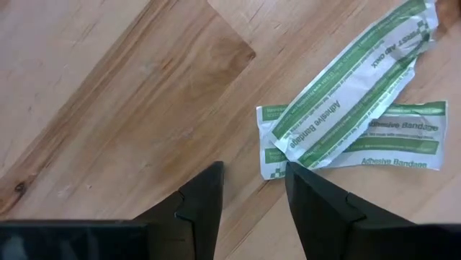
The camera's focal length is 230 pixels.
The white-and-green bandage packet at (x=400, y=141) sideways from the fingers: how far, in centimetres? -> 6.1 right
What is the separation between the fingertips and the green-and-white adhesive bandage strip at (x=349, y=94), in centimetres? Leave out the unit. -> 5.3
